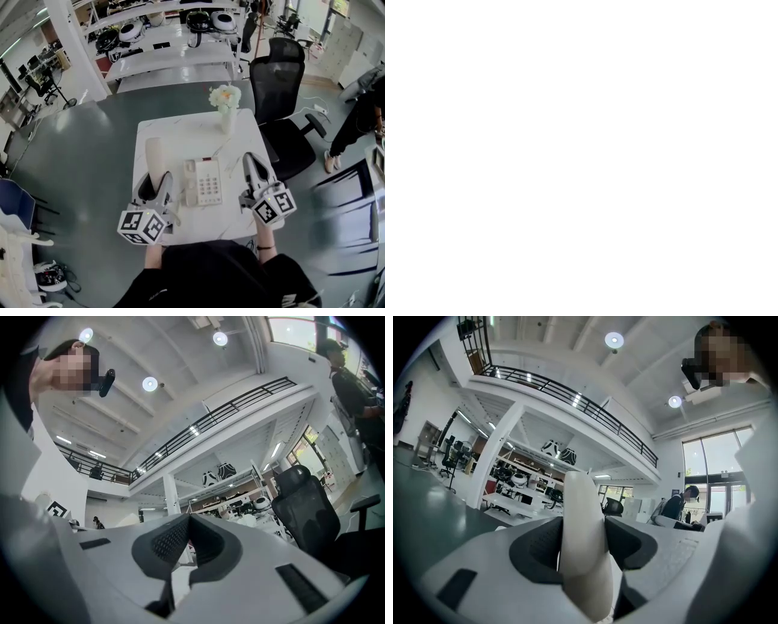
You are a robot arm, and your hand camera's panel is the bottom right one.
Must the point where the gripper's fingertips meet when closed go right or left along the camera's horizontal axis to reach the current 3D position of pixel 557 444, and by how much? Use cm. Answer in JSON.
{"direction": "left", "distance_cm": 60.6}

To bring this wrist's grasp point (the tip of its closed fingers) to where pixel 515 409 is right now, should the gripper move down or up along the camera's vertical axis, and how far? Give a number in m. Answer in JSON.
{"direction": "up", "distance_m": 1.315}

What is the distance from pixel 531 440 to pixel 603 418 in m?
3.337

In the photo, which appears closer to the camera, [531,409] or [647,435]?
[531,409]

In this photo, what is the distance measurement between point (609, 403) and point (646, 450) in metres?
2.325

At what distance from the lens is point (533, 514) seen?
63.55 inches

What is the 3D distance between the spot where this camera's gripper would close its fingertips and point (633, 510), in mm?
4181

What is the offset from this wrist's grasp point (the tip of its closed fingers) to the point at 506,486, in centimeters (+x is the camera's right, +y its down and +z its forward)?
(-141.5, 21.7, 122.9)

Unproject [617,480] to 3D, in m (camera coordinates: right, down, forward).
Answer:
(1.966, 0.610, 5.281)

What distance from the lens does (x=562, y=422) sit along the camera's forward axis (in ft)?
5.864

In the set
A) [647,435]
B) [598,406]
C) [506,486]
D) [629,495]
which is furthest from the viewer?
[629,495]

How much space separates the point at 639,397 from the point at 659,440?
2.329 meters

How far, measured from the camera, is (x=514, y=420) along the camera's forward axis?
1493 mm

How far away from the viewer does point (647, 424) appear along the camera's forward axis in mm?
3494

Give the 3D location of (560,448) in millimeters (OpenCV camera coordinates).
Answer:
(-1010, -950, 3727)

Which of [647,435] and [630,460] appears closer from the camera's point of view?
[630,460]

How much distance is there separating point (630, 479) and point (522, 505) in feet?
15.206

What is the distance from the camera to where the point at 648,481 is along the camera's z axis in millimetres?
3576

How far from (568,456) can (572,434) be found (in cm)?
95.8

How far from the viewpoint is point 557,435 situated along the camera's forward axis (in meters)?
2.864

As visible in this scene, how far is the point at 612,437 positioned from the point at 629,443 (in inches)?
46.96

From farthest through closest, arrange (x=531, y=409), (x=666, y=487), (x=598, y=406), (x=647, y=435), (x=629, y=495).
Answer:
(x=629, y=495) → (x=647, y=435) → (x=666, y=487) → (x=598, y=406) → (x=531, y=409)

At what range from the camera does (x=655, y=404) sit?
3049mm

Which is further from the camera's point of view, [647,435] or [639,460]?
[647,435]

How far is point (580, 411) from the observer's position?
186.5 cm

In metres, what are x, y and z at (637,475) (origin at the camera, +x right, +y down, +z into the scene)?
(2.377, 0.213, 3.785)

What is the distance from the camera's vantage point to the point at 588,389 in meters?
3.810
